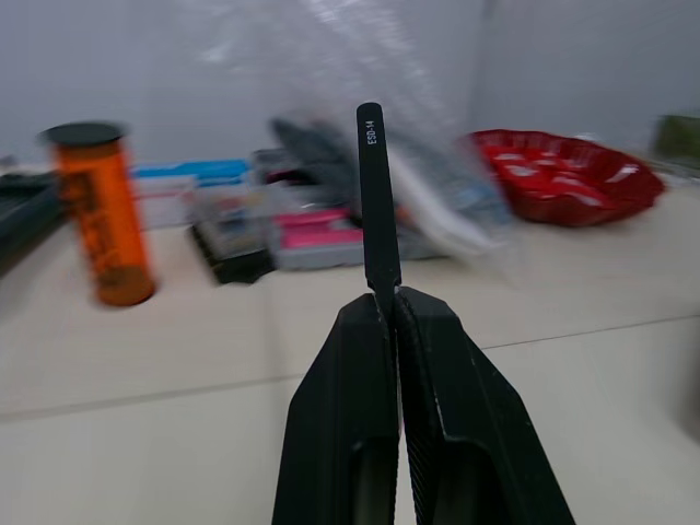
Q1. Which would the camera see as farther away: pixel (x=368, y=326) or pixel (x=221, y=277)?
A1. pixel (x=221, y=277)

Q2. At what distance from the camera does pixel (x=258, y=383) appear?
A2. 25.7 centimeters

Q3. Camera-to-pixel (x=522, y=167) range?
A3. 51.6 centimeters

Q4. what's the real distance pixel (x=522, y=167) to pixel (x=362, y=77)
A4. 27.6 centimeters

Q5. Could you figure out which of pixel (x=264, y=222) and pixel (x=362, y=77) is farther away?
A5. pixel (x=264, y=222)

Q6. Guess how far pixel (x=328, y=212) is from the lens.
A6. 36.7 centimeters

